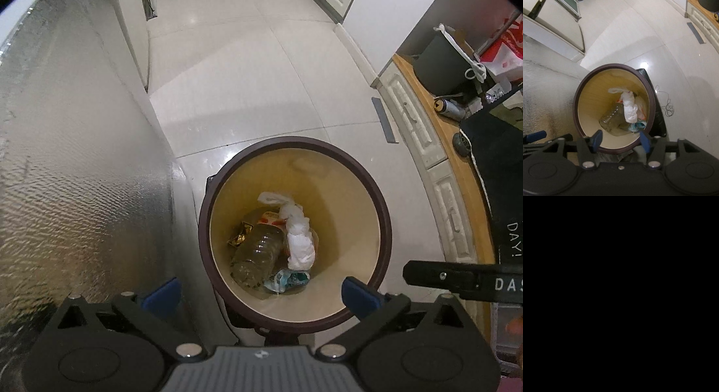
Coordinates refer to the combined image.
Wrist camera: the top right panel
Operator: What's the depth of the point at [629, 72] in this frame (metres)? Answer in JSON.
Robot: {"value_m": 0.295}
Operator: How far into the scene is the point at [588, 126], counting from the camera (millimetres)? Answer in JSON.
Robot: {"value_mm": 347}
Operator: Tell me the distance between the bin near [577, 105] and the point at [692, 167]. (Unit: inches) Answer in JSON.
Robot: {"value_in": 13.5}
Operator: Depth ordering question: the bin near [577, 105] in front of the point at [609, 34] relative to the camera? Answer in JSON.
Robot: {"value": true}
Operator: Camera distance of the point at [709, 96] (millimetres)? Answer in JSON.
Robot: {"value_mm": 599}
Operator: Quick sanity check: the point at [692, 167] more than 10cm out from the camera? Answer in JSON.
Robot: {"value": false}
